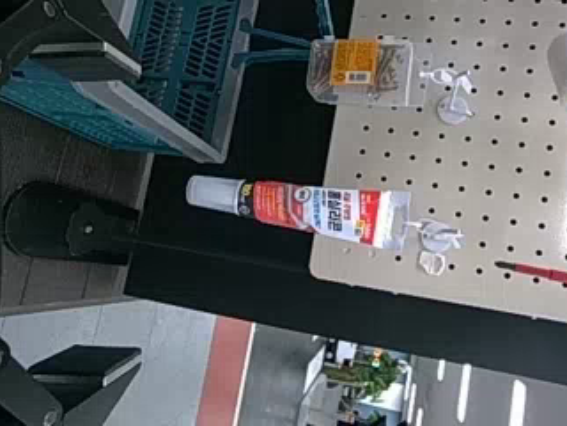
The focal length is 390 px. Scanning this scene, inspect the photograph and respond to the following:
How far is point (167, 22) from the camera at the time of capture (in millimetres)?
511

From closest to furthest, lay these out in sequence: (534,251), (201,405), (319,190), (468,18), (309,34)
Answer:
(319,190) < (534,251) < (468,18) < (309,34) < (201,405)

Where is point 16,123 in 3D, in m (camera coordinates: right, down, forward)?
(-0.249, -0.084, 0.386)

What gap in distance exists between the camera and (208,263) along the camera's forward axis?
0.530 m

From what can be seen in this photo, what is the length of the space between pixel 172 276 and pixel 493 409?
4296 mm

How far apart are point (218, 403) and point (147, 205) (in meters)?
2.960

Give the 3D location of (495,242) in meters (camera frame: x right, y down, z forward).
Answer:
(0.230, 0.032, 0.396)

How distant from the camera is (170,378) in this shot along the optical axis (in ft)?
7.857

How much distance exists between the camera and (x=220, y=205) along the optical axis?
0.378m

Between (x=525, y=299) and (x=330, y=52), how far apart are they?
32.6 cm

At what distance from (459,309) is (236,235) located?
29.3 cm

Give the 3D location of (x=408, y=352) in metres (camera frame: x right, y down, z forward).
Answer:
(0.149, 0.166, 0.446)

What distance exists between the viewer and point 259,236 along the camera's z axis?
50.9 cm

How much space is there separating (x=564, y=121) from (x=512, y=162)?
0.072 meters

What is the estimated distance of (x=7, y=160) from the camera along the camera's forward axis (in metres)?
0.385

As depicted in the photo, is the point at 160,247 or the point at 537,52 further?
the point at 160,247

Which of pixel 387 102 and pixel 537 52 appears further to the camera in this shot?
pixel 537 52

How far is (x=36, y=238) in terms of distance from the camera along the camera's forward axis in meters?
0.419

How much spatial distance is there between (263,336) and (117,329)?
1971 millimetres

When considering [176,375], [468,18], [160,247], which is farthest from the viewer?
[176,375]

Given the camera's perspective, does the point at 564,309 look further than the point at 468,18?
No

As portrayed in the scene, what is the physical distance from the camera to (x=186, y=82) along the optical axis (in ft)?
1.628

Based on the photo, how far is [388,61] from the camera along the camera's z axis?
0.355 m
